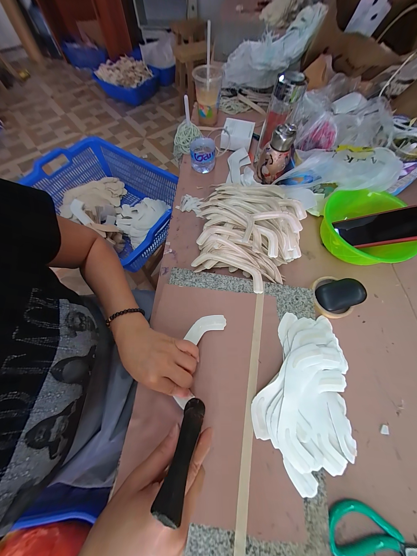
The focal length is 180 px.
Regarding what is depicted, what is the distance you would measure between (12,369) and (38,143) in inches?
96.94

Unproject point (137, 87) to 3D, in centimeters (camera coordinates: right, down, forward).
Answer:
(-67.7, -181.1, 168.6)

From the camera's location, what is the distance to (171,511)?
0.417 ft

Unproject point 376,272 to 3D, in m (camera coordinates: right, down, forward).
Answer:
(0.387, -0.013, 0.411)

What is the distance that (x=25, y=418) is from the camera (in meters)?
0.16

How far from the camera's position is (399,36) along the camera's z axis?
0.40 m

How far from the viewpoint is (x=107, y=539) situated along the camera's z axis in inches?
5.40

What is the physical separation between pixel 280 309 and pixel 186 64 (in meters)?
2.36

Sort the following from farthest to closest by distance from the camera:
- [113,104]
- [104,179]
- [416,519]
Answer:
[113,104]
[104,179]
[416,519]

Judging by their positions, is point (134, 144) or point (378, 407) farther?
point (134, 144)

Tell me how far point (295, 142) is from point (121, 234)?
61.3cm

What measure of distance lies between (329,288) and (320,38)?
653mm

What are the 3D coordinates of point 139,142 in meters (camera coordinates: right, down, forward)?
(-0.669, -1.306, 1.712)

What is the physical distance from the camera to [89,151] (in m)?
0.74

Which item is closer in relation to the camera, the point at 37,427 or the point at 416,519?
the point at 37,427

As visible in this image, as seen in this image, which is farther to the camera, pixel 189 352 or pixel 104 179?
pixel 104 179

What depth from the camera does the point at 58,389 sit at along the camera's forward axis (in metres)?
0.18

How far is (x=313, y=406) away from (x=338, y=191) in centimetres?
43.2

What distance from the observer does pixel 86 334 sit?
0.716 feet

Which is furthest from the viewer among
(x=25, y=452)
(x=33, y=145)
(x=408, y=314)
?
(x=33, y=145)

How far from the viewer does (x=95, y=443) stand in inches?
10.38

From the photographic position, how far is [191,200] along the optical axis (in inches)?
19.09

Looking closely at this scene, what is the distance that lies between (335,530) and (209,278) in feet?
1.35
